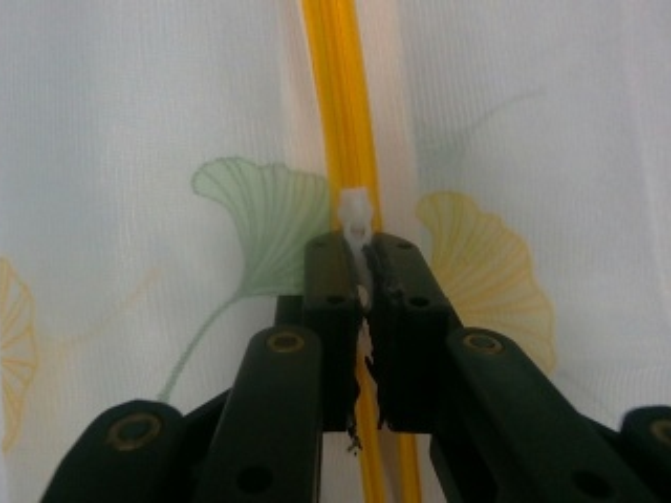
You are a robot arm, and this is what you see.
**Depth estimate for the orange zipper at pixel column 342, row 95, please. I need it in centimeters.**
Close to 11.3 cm.

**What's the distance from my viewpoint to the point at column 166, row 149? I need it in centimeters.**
Its depth is about 12.5 cm.

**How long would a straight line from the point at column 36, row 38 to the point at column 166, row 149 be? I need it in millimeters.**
approx 44 mm

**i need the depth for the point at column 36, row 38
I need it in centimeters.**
Roughly 11.7 cm.

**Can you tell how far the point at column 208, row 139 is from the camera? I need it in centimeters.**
Depth: 11.8 cm.

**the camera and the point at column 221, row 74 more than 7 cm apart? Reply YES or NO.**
YES.

